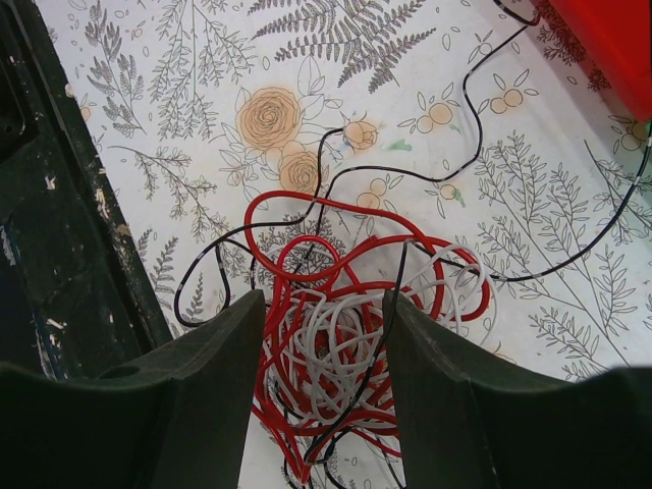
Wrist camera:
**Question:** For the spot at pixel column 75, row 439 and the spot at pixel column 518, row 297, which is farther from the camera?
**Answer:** the spot at pixel column 518, row 297

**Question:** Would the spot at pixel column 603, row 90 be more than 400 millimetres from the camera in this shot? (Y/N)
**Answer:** N

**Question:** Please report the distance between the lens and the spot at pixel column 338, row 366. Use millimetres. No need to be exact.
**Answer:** 164 millimetres

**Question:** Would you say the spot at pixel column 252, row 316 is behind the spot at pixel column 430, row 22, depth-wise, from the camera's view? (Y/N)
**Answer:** N

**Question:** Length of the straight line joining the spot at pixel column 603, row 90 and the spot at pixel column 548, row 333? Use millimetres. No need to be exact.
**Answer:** 122 millimetres

